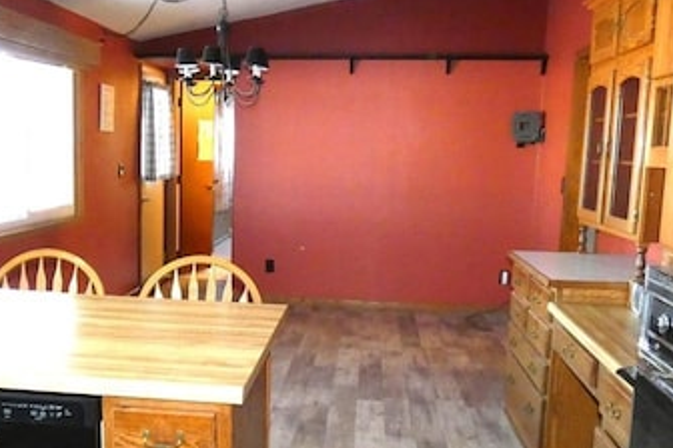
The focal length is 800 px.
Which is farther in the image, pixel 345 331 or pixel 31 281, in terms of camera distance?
pixel 345 331

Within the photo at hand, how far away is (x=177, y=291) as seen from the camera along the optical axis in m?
2.74

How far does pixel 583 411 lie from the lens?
10.8 feet

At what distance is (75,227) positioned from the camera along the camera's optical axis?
5430 millimetres

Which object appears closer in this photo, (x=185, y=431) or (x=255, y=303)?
(x=185, y=431)

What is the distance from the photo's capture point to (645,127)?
3.30 meters

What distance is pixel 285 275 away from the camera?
22.9ft

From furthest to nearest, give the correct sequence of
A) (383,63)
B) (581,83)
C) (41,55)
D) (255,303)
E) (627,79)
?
(383,63), (581,83), (41,55), (627,79), (255,303)

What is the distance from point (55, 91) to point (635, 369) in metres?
4.23

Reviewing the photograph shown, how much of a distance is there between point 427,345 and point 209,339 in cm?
386

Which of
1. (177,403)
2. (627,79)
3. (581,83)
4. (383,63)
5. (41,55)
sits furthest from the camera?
(383,63)

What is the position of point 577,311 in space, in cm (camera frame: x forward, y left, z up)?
(301, -88, -32)

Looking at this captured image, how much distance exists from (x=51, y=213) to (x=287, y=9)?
2.80 meters

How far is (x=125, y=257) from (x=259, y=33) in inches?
87.1

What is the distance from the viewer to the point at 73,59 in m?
5.12

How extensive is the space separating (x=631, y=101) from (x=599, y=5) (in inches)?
26.0

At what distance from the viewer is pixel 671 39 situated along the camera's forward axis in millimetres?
2942

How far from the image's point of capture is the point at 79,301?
244 centimetres

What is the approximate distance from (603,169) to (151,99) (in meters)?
4.32

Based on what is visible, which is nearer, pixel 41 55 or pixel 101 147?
pixel 41 55

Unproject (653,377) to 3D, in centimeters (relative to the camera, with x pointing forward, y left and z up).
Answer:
(203, -77, -38)

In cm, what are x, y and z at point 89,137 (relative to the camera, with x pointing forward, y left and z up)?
(563, 177, 62)

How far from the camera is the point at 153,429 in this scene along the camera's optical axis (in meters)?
1.64
